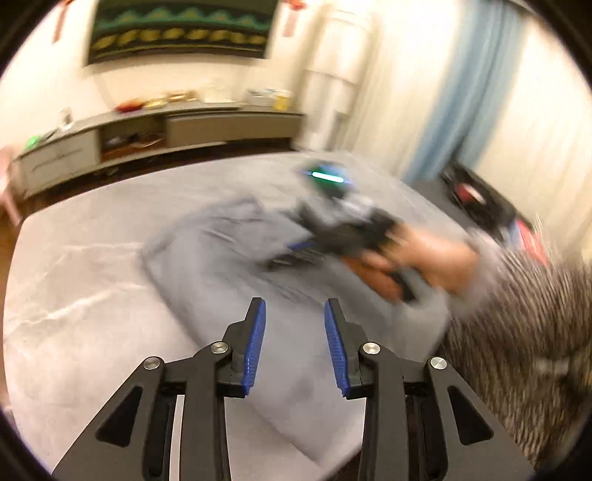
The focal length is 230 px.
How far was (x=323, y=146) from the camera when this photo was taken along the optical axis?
7.494 ft

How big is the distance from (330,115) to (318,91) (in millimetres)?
295

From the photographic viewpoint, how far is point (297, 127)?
1989 millimetres

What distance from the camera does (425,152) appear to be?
1.771 metres

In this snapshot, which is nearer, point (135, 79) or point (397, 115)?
point (135, 79)

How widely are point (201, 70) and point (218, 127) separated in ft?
1.868

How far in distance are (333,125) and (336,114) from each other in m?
0.139

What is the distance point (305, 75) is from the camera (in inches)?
71.28

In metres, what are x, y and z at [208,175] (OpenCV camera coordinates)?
(-0.256, -0.213, 0.646)

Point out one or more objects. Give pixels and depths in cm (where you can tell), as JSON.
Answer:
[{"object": "pale marble-patterned table", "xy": [74, 296]}, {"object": "grey garment", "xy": [222, 274]}, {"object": "low cabinet", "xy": [167, 130], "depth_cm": 124.6}]

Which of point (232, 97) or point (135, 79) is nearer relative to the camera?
point (135, 79)

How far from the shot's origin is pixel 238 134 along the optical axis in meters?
1.651

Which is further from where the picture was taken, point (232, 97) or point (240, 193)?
point (232, 97)

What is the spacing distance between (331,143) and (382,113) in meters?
0.681

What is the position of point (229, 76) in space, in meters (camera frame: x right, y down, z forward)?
(-0.543, -1.450, 1.540)

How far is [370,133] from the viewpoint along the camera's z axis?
6.734 feet

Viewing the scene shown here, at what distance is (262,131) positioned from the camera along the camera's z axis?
1777mm

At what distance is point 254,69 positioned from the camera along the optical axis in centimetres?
161.9
